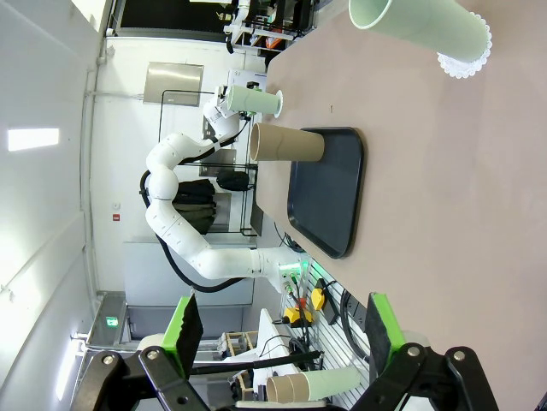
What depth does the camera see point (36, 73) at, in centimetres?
about 196.4 cm
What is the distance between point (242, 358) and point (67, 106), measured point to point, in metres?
about 3.346 m
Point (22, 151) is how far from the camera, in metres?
about 1.985 m
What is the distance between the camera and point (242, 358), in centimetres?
about 133.0 cm
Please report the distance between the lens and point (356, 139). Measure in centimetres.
about 54.6 cm
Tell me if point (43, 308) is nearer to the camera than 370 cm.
yes
